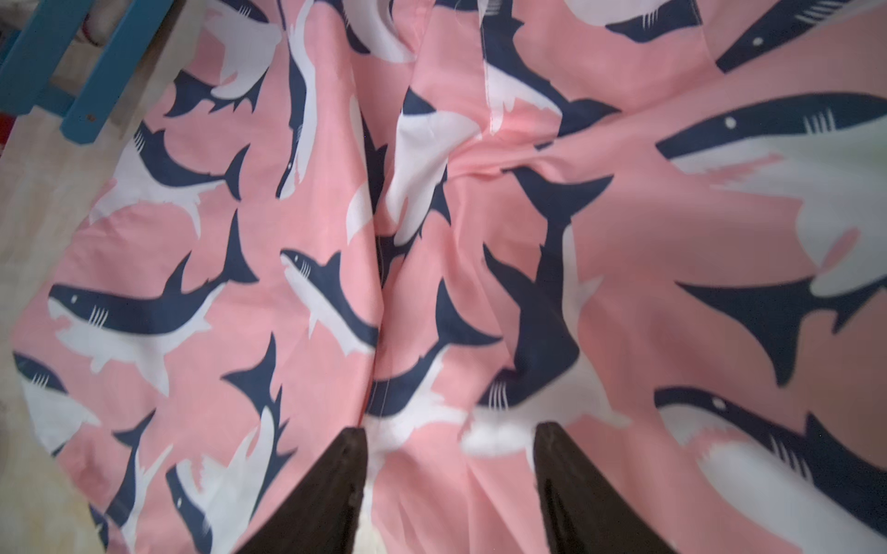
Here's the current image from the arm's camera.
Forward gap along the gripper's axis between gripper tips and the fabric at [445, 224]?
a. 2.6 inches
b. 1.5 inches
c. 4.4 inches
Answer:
c
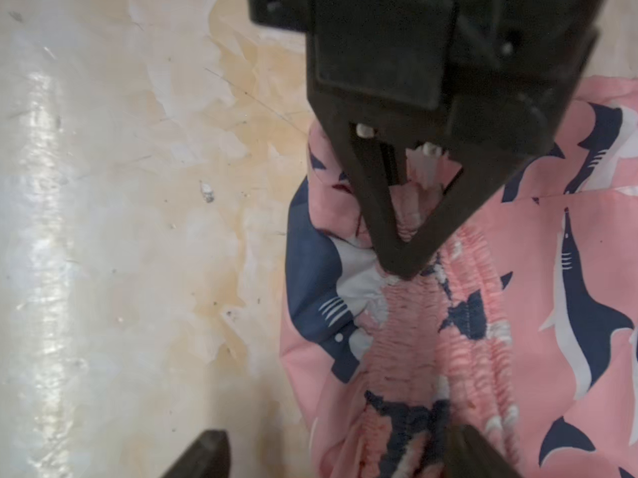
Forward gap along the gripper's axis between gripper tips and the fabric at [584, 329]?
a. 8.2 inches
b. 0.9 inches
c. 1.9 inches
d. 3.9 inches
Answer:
d
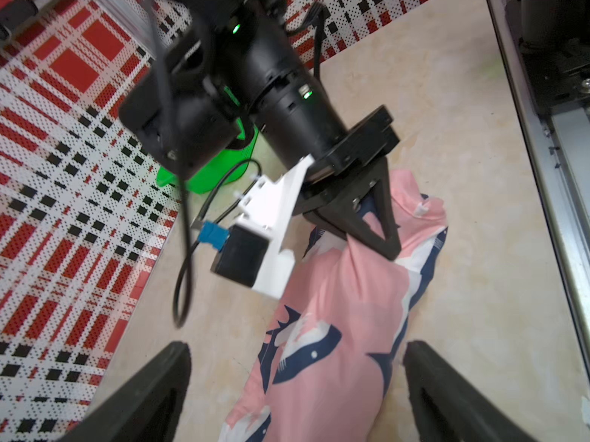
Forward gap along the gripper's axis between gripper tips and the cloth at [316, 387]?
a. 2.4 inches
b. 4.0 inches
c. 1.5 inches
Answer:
c
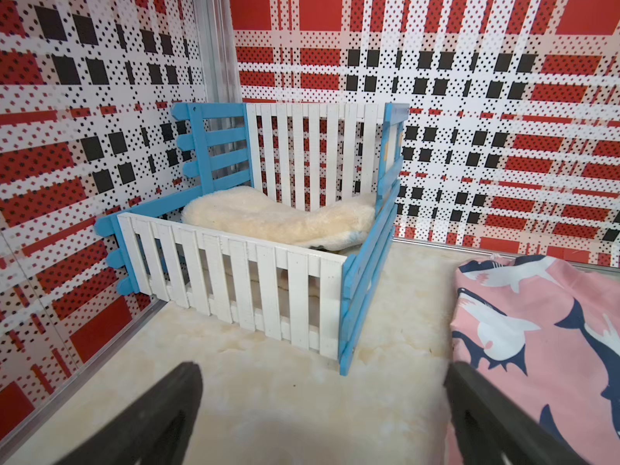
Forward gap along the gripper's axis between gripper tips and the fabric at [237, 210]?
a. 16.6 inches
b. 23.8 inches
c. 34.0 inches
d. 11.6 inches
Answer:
d
